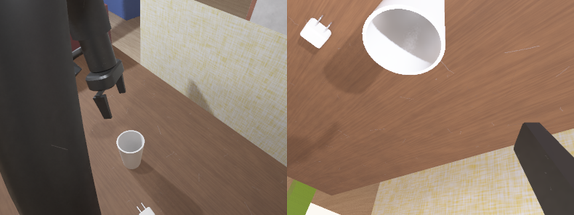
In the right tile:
Estimate the camera's range to the charger @ (316, 32).
Answer:
The charger @ (316, 32) sits about 10.9 in away.
Between pixel (421, 75) and the cup @ (406, 29), what's closest to the camera?
Answer:
That's the cup @ (406, 29).
For this image, determine the depth of pixel (510, 101).
Answer:
14.1 in.
camera distance: pixel (526, 96) less than pixel (357, 143)? Yes or no?
Answer:
yes
Give the 3D distance separating the charger @ (316, 32) and pixel (526, 96).
Answer:
Best guess: 11.6 in.
Depth-wise, which is further back, pixel (512, 161) or pixel (475, 75)?
Answer:
Pixel (512, 161) sits farther back.
Judging from the image, how far is pixel (510, 101) from the cup @ (406, 29)?
Answer:
Just about 7.7 in.
